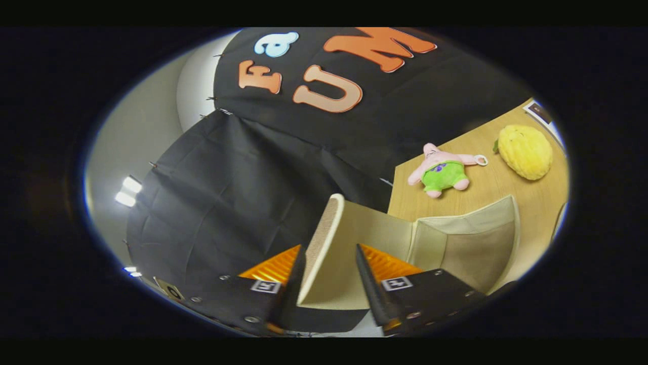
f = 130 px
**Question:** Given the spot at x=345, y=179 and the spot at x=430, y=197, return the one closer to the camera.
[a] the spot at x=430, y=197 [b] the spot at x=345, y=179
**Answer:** [a] the spot at x=430, y=197

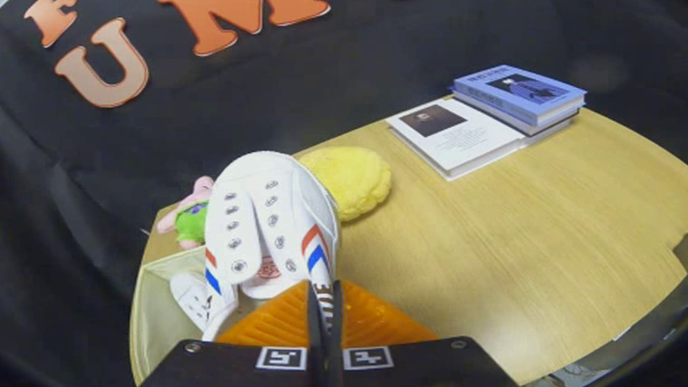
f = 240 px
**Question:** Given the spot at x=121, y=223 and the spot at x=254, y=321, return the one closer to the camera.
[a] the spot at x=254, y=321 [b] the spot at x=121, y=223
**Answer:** [a] the spot at x=254, y=321

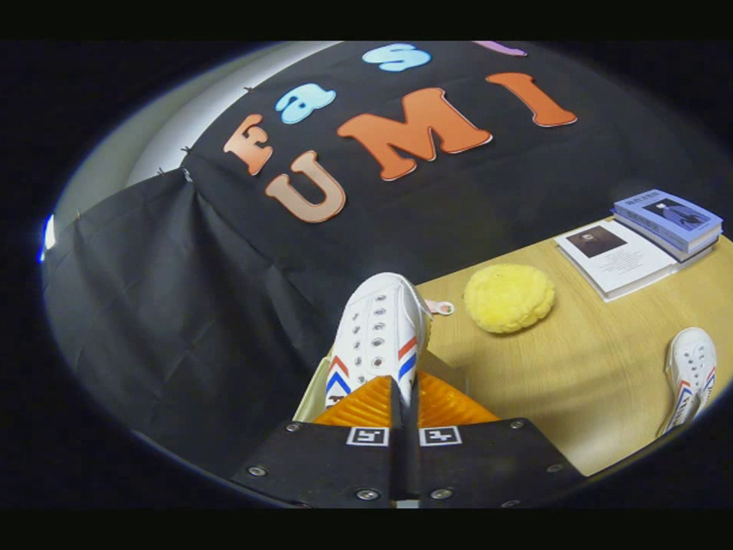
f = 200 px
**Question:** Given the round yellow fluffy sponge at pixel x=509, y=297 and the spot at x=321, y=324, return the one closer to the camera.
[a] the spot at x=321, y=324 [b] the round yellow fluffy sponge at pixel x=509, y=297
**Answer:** [b] the round yellow fluffy sponge at pixel x=509, y=297

